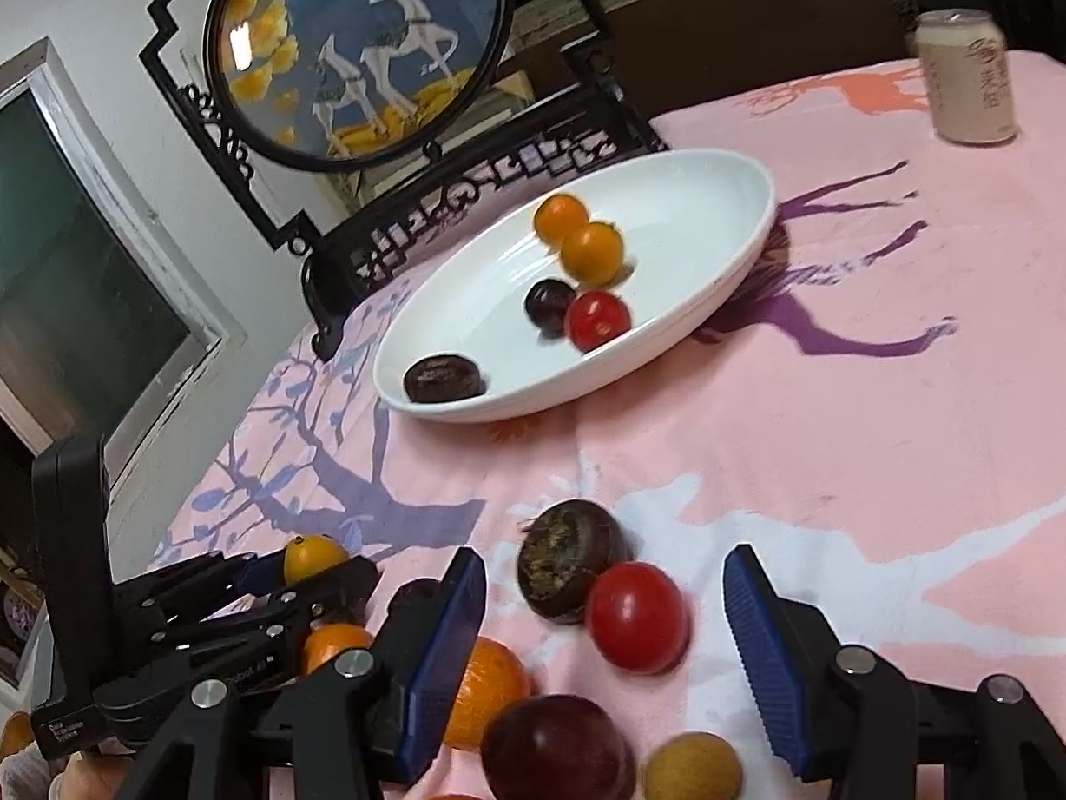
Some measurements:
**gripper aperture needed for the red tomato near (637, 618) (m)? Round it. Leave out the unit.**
0.03

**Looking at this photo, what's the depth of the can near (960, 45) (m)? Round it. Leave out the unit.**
0.21

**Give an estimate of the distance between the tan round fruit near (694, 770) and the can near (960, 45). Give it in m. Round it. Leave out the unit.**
0.39

